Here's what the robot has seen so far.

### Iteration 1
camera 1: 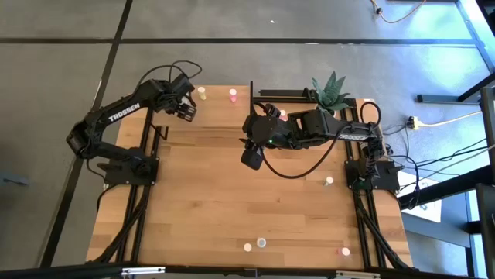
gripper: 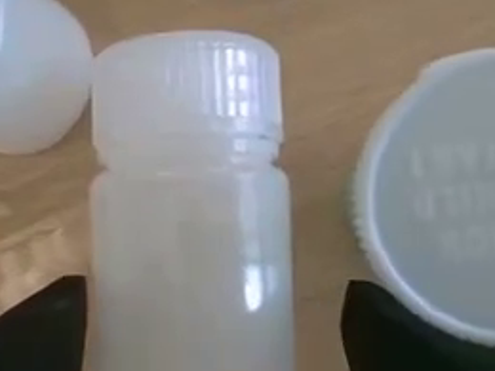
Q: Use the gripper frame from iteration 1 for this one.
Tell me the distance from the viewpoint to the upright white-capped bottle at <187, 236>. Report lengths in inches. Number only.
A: 3.4
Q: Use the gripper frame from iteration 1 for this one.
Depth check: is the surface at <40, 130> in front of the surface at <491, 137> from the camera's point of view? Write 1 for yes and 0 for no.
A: 0

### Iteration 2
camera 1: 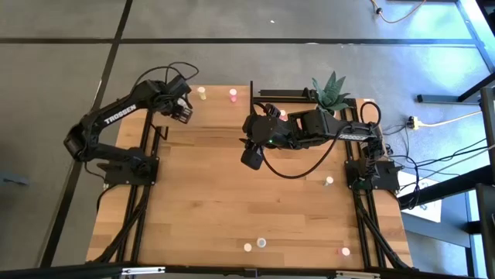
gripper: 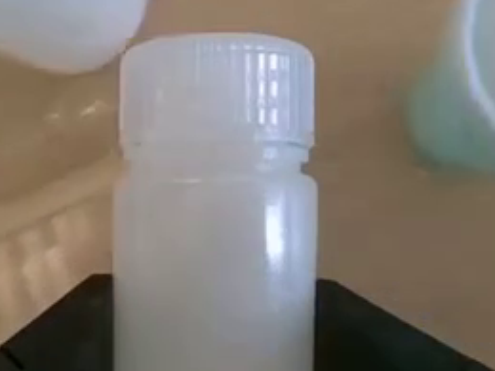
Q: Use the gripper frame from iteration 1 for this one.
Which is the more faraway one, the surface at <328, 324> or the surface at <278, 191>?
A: surface at <328, 324>

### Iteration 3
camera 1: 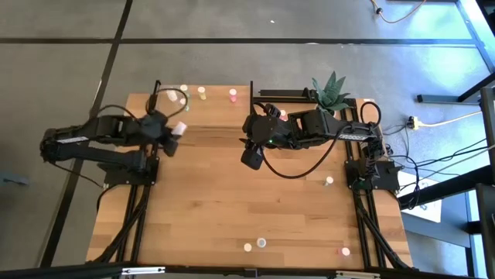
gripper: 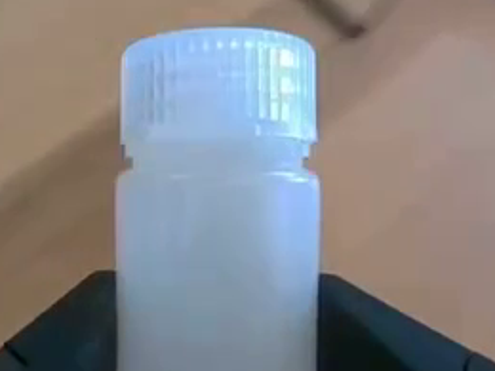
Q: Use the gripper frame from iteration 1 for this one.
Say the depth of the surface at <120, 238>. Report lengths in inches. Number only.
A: 3.5
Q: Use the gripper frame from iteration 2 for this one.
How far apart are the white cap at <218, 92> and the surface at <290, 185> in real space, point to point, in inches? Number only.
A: 0.7
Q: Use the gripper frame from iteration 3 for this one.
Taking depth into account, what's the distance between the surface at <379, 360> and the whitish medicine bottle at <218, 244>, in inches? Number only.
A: 1.0
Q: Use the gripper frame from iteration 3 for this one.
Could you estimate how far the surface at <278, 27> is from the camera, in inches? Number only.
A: 16.7
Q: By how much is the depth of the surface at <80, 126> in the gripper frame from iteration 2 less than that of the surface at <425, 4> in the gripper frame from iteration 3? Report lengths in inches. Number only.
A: 13.3
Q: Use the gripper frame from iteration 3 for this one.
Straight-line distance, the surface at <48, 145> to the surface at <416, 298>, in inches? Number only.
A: 10.0
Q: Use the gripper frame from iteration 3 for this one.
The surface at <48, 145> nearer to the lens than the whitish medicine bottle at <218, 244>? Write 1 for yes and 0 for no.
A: 0
